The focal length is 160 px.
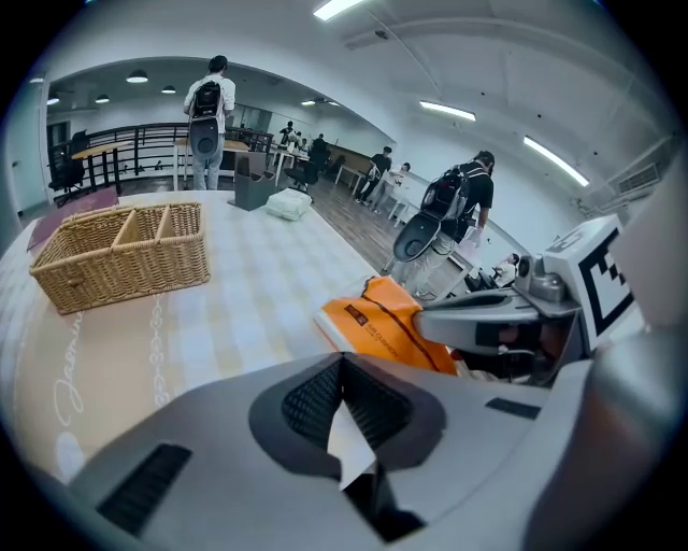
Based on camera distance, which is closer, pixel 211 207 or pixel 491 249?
pixel 211 207

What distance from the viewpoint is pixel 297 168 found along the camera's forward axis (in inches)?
113.59

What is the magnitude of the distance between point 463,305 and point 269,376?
0.540 ft

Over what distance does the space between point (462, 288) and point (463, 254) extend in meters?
1.601

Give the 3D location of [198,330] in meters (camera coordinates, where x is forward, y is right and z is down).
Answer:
(0.166, -0.190, 0.073)

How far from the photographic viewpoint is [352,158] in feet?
14.946

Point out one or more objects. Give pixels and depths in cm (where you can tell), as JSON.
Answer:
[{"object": "orange packet", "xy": [375, 322], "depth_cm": 14.8}, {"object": "thin white sheet", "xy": [350, 441]}]

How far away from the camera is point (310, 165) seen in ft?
8.638

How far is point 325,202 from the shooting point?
3.288 meters

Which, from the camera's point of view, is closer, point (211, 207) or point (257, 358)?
point (257, 358)

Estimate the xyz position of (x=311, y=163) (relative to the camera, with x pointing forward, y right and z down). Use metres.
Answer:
(2.626, -0.580, -2.078)

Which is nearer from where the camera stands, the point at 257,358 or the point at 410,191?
the point at 257,358

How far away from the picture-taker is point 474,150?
111.04 inches

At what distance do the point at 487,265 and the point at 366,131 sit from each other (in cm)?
508.5

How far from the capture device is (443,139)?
3.205 meters

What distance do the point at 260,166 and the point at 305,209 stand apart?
217mm

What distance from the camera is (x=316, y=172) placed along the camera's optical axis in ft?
9.068

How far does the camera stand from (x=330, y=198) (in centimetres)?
367.6
